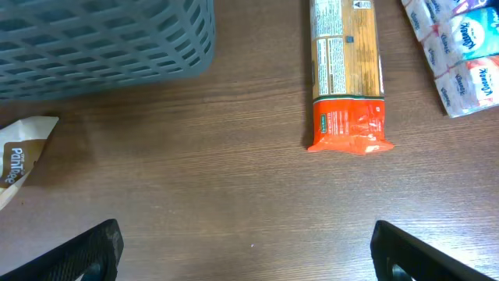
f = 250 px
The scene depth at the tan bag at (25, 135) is 36.4 centimetres.
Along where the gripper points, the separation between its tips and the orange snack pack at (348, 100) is 22.8 centimetres.
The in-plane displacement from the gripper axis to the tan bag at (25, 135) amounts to 32.4 centimetres left and 7.4 centimetres down.
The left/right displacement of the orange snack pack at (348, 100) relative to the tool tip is 12.2 centimetres right.
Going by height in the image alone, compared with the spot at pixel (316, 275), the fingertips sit higher.
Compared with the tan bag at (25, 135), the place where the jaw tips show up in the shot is lower.
